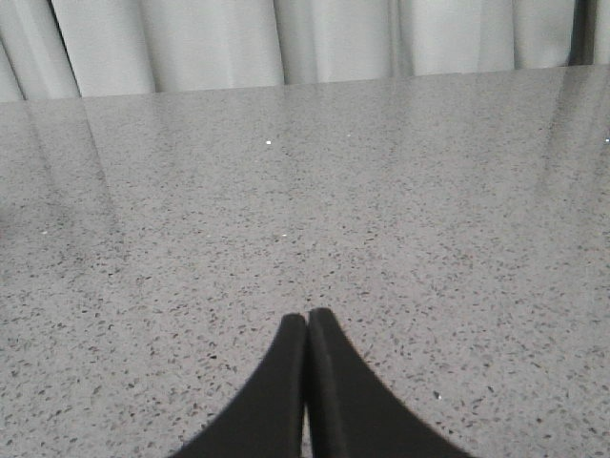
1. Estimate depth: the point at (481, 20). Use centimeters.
About 57.0cm
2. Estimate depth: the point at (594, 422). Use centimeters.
About 16.4cm
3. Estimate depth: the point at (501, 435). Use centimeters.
About 16.2cm
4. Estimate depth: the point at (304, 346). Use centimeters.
About 9.4cm
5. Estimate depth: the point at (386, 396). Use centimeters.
About 7.6cm
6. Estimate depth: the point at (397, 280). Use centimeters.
About 24.0cm
